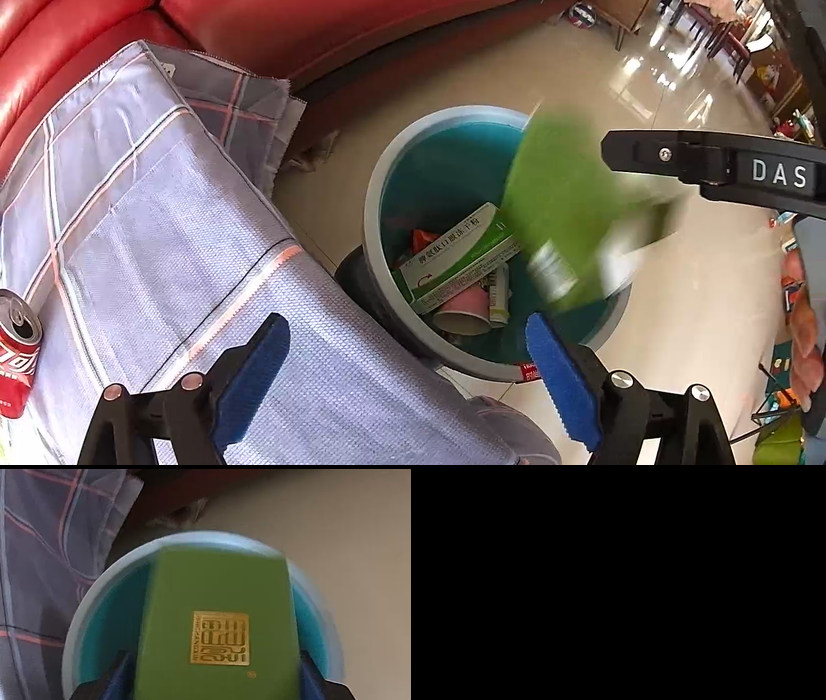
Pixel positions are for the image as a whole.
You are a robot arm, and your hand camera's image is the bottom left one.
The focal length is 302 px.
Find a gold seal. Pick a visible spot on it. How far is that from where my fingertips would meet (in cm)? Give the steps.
Where the fingertips would meet: pixel (212, 665), depth ≈ 12.9 cm
Gold seal: pixel (219, 655), depth ≈ 10.6 cm
Forward = object depth - fingertip depth = 10.6 - 12.9 = -2.3 cm
Right of the fingertips ≈ 0.2 cm
Down from the fingertips ≈ -1.1 cm
Total distance = sqrt(forward^2 + right^2 + down^2) = sqrt((-2.3)^2 + 0.2^2 + (-1.1)^2) = 2.6 cm
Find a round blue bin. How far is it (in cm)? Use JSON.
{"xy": [76, 640], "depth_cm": 23.8}
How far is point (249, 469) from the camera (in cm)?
60.8
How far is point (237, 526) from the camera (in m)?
0.74
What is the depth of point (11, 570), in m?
0.24
